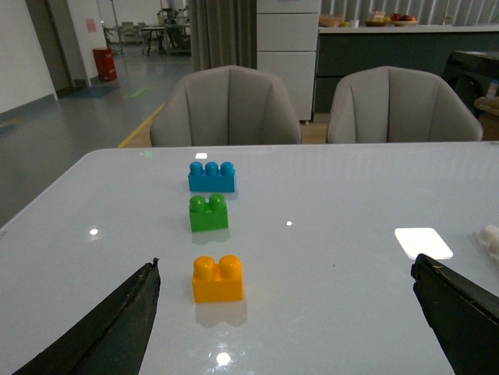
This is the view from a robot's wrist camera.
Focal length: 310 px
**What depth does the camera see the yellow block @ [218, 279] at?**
Around 0.381 m

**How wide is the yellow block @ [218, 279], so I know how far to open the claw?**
Around 0.061 m

